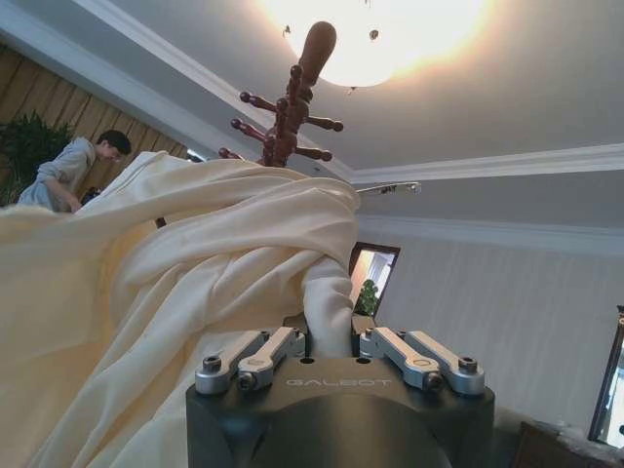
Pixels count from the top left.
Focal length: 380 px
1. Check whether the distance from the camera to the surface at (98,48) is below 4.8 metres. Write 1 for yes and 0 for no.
1
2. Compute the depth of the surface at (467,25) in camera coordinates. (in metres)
Around 1.84 metres
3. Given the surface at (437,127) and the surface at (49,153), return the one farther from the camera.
The surface at (49,153)
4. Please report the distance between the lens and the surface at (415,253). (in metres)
Around 4.45 metres
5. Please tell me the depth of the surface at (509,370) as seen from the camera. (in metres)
Around 3.15 metres
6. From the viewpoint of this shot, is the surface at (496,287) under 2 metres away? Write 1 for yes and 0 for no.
0
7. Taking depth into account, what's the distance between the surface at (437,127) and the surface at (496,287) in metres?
Around 1.69 metres
